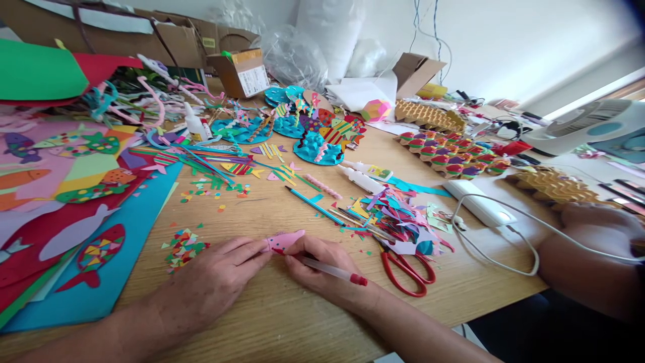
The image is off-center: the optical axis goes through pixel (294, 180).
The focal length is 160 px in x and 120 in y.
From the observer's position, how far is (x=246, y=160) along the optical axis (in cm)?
33.1

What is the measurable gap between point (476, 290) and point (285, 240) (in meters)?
0.312

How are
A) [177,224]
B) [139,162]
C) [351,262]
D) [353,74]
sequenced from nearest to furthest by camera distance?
[351,262], [177,224], [139,162], [353,74]

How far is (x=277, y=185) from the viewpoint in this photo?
30.8 cm

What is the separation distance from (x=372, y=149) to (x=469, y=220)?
12.45 inches

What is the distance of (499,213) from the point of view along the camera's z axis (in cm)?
34.1

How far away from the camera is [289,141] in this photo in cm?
41.7

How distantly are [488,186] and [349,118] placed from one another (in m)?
0.499

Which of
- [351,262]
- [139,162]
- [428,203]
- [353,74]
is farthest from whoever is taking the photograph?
[353,74]

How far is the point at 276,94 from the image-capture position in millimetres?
538

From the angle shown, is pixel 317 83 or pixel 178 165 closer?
pixel 178 165

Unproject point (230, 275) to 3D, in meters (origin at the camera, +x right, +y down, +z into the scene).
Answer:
(-0.060, 0.119, 0.149)

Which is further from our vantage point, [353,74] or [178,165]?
[353,74]

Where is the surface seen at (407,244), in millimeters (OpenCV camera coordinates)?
(182, 135, 253)

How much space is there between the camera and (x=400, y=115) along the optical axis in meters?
0.633

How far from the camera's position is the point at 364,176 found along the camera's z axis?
333 millimetres

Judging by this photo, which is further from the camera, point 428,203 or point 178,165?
point 428,203

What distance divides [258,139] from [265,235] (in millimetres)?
292

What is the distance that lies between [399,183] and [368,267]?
260 mm

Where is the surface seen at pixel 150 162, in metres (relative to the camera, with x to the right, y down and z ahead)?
(-0.254, -0.043, 0.278)

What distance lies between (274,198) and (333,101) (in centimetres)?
60.8

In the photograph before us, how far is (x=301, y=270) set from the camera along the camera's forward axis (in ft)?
0.572

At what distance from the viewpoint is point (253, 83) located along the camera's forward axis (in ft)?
1.604
